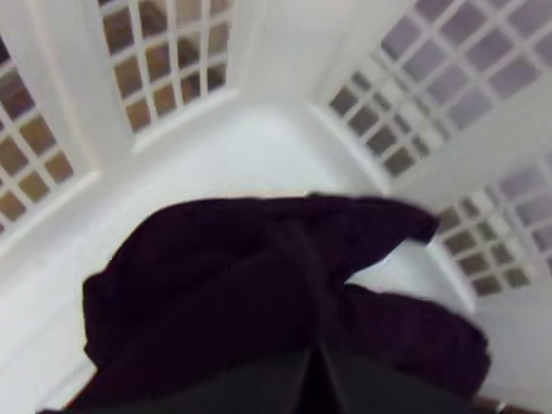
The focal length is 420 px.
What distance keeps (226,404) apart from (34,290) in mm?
257

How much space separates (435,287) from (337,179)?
0.383 ft

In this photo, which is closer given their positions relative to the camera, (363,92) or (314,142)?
(363,92)

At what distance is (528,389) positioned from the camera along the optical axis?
252 mm

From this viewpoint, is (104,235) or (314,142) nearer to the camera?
(104,235)

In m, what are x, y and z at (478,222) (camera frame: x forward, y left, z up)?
(0.272, -0.144, -0.009)

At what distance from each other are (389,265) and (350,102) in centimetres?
12.8

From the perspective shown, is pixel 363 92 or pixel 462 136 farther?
pixel 363 92

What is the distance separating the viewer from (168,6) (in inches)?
8.38

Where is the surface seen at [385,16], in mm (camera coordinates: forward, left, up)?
(236, -66, 122)

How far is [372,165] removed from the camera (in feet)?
1.052

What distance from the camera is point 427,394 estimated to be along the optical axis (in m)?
0.060

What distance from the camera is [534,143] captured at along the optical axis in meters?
0.207

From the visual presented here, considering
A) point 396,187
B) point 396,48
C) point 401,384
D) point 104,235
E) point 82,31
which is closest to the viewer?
point 401,384

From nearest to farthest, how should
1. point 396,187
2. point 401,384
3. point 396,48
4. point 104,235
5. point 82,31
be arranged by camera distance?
1. point 401,384
2. point 82,31
3. point 396,48
4. point 104,235
5. point 396,187

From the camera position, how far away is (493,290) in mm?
284

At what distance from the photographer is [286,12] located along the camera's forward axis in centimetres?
25.9

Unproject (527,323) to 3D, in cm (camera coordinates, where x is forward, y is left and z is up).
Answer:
(25.9, -18.6, -8.4)

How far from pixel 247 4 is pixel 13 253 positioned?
22.4 centimetres

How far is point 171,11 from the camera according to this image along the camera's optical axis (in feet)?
0.713

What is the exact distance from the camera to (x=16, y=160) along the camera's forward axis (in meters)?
0.206

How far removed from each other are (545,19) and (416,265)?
20.7 cm

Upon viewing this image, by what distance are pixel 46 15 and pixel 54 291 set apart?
0.186 meters
